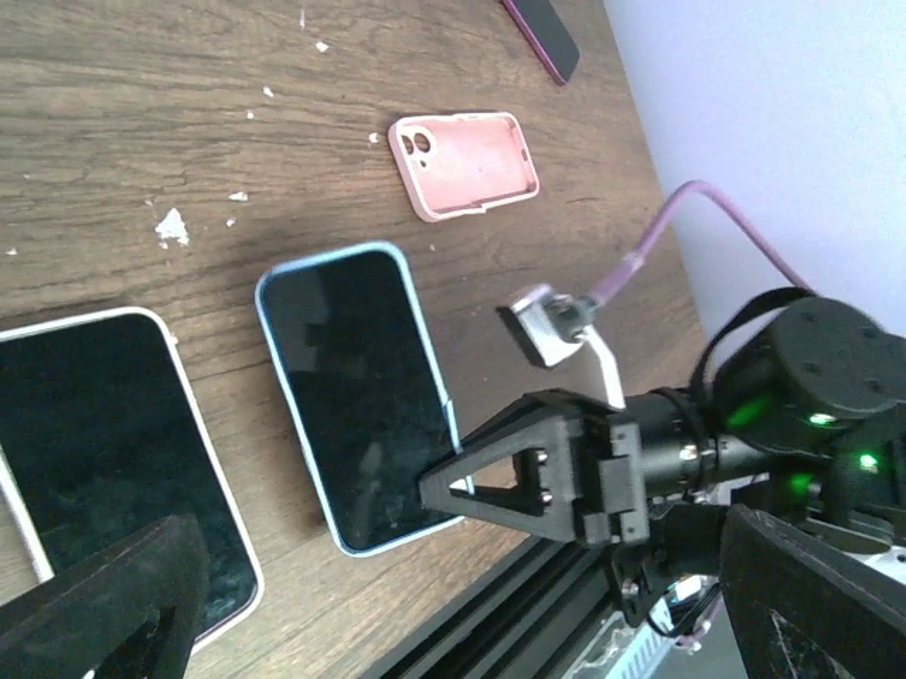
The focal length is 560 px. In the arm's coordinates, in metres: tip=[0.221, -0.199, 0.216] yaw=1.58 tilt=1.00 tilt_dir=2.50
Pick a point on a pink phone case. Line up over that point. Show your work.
Pink phone case: pixel (463, 163)
Where the gripper would land: (136, 528)
Gap right in the image ≈ 0.194 m
Gap up in the image ≈ 0.272 m
Image right, in the arm's axes = (cos(yaw), sin(yaw)) = (cos(1.58), sin(1.58)) = (-0.009, 1.000)
Image up, in the arm's axes = (-sin(yaw), cos(yaw)) = (-1.000, -0.009)
Move = gap right × image right + gap up × image up = 0.194 × (-0.009, 1.000) + 0.272 × (-1.000, -0.009) = (-0.274, 0.192) m
Target = tip + move = (0.221, -0.199) + (-0.274, 0.192) = (-0.053, -0.007) m
Distance to move = √((-0.274)² + 0.192²) = 0.335 m
Lined up before moving (within 0.02 m)? 0.335 ≥ 0.02, so no
